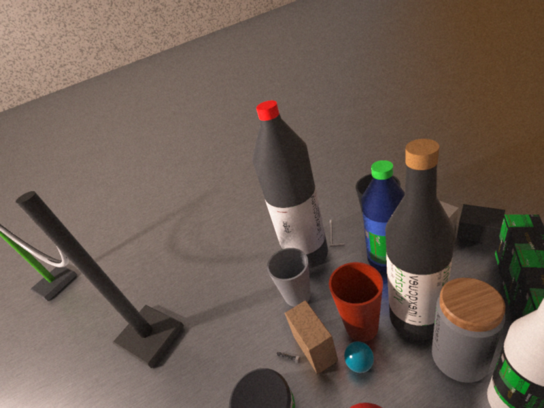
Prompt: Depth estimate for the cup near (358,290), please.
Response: Measured from the camera, the cup near (358,290) is 50.8 cm away.

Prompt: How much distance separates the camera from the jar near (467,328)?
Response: The jar near (467,328) is at a depth of 35.8 cm.

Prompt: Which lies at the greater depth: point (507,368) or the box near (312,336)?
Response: As for point (507,368) and the box near (312,336), the farther away is the box near (312,336).

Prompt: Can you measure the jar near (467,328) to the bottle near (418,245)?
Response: In the real scene, the jar near (467,328) and the bottle near (418,245) are separated by 9.9 cm, point to point.

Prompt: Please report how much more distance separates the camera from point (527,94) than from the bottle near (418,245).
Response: Relative to the camera, point (527,94) is deeper than the bottle near (418,245) by 53.6 cm.

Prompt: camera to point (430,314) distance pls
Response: Point (430,314) sits 44.3 cm from the camera.

